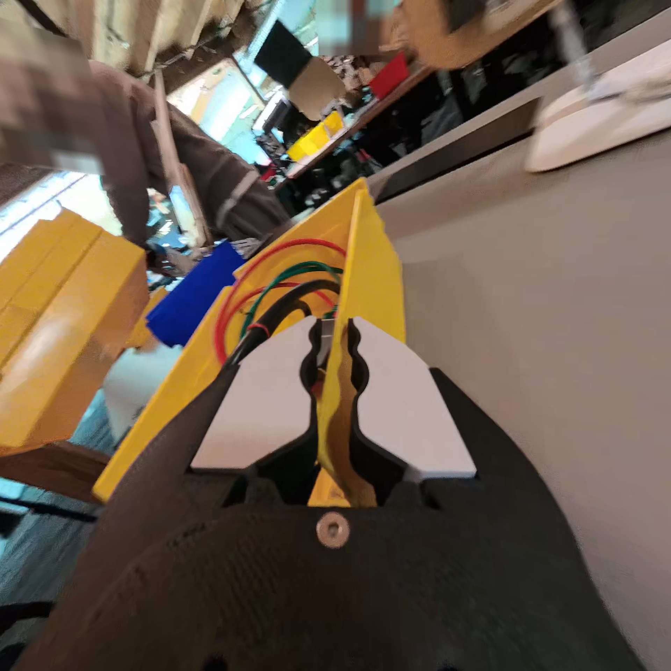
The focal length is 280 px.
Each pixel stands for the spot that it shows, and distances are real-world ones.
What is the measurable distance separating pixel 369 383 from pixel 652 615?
12.5 cm

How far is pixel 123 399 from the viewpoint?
77.4cm

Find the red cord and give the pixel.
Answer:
(305, 243)

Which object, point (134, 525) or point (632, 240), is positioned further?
point (632, 240)

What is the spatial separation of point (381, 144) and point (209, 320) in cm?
218.4

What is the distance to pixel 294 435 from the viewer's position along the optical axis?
72 mm

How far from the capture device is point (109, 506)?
57 millimetres

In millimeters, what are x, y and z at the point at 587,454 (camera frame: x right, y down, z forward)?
(117, 55, 131)

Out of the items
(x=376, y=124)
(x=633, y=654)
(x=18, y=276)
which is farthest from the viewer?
(x=376, y=124)

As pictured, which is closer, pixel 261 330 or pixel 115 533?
pixel 115 533

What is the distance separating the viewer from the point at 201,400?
0.266 feet

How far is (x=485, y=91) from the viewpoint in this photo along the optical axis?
1.55 m

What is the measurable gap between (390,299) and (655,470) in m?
0.17

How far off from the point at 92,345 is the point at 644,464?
495 mm

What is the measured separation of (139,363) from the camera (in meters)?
0.99

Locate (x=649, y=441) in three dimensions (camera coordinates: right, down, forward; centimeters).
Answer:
(13.5, 4.6, 12.1)

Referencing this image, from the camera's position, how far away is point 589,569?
0.11 metres

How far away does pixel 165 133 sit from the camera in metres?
0.76

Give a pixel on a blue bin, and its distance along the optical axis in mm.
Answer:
(192, 294), 657 mm
